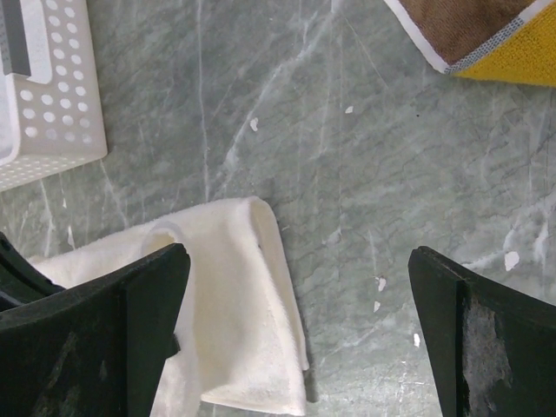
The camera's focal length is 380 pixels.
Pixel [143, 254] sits 12.7 inches from the camera.
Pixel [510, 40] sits 6.6 inches from the camera.
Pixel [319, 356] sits 10.6 inches from the camera.
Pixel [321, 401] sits 10.6 inches from the camera.
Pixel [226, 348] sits 12.3 inches from the camera.
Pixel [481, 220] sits 8.1 inches from the camera.
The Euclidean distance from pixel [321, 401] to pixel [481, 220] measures 6.7 inches.
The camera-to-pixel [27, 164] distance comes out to 13.9 inches.
